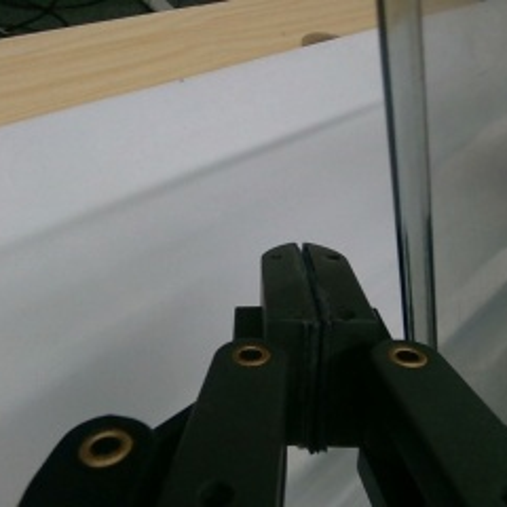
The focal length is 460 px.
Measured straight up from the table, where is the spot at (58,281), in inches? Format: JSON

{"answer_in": 0.0}

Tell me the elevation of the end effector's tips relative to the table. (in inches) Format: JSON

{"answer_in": 2.2}

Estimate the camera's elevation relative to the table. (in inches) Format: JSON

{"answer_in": 5.8}

